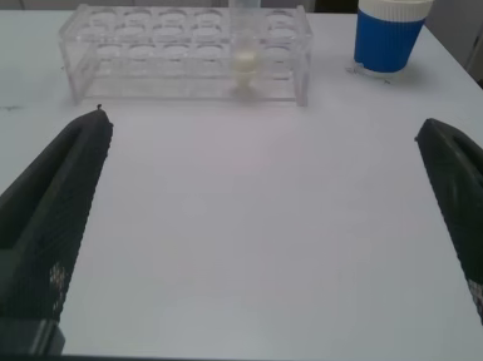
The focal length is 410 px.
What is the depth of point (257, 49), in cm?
39.3
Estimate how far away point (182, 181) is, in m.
0.330
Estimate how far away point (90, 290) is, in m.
0.256
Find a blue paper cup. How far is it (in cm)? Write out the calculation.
Location: (393, 11)
Endpoints: (357, 24), (419, 29)
Size in the image = sqrt((419 - 357)^2 + (29 - 24)^2) = 62 px
True size: about 6.1 cm
Distance from the camera = focal length * true size / size in the image = 410 * 6.1 / 62 = 40.3 cm
